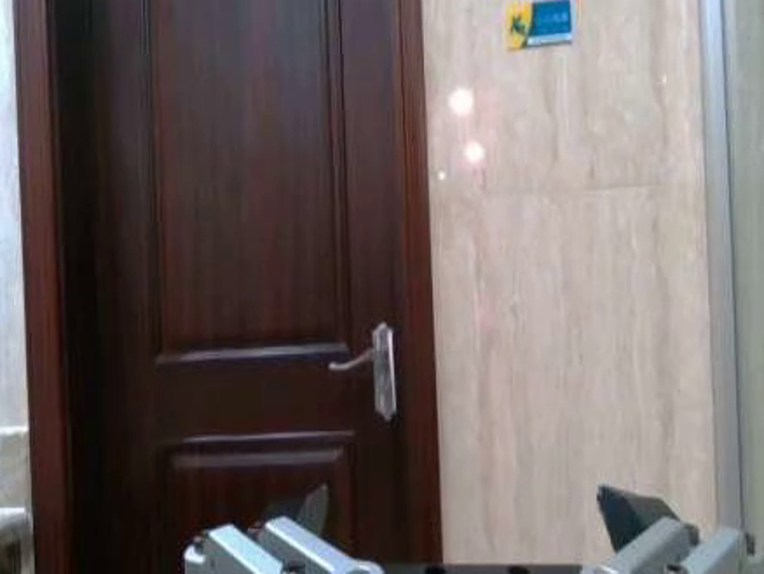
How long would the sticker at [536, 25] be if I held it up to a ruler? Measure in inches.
End to end, the sticker at [536, 25] spans about 4.7 in.
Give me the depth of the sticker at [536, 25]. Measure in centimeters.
The depth of the sticker at [536, 25] is 105.2 cm.
